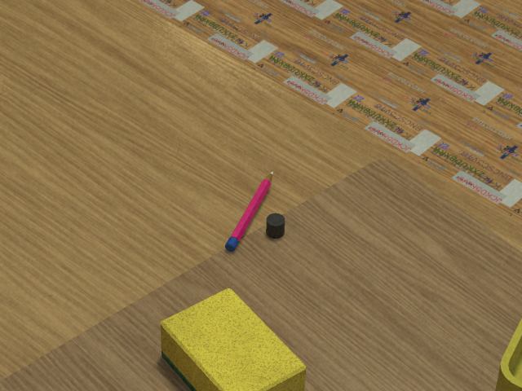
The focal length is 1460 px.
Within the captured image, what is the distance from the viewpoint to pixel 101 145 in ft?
4.24

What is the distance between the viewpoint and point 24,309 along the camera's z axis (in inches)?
45.02

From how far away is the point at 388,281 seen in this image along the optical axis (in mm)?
1173

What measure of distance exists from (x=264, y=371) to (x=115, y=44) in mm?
470

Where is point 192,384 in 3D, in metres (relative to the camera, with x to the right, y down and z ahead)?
(-0.050, 0.139, 1.076)

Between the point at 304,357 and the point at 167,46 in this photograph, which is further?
the point at 167,46

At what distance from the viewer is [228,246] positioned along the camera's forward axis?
3.904ft

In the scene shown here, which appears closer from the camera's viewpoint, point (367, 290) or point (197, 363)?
point (197, 363)

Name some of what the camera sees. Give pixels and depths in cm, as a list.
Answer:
- pencil (249, 213): 121.7 cm

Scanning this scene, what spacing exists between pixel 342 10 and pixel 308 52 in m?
0.15

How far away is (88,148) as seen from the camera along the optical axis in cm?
128.9

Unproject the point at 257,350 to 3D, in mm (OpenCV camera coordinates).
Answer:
(-3, 113, 1064)

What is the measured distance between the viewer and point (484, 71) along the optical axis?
266.4cm

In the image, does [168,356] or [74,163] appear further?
[74,163]

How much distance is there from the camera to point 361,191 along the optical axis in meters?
1.25

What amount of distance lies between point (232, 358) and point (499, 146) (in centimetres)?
152.6

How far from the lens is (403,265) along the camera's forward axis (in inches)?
46.75

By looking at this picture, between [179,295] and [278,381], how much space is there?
0.484ft
